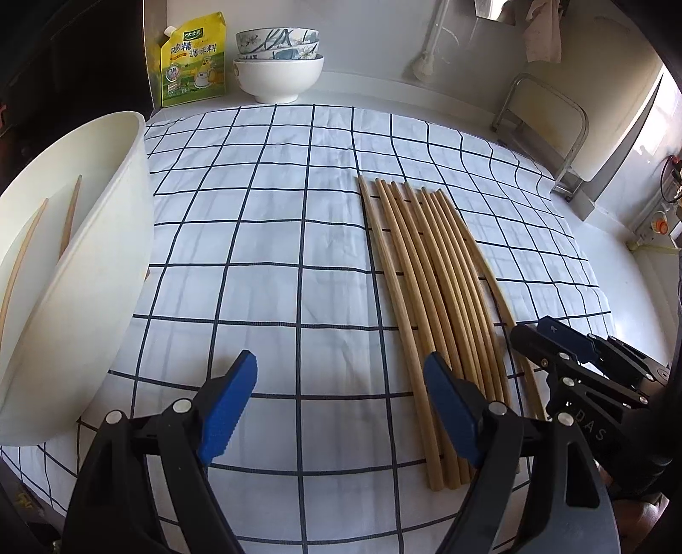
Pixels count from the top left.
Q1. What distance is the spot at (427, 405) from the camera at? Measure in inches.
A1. About 4.9 inches.

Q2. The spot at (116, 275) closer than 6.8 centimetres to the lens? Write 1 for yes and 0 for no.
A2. 0

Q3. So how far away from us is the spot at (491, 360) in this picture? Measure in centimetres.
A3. About 14.0 centimetres.

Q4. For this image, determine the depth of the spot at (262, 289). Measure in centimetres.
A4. About 14.9 centimetres.

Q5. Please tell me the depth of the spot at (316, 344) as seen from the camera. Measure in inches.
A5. About 5.4 inches.

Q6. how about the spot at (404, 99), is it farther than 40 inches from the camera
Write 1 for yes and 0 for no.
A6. 0

